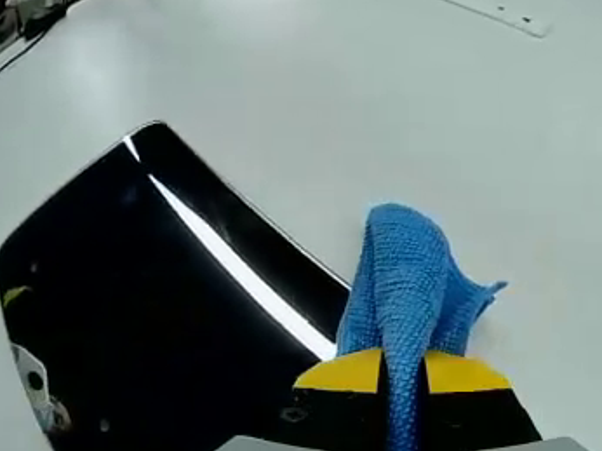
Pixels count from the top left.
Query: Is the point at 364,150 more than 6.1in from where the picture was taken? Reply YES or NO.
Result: YES
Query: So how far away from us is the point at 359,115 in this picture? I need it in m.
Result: 0.214m
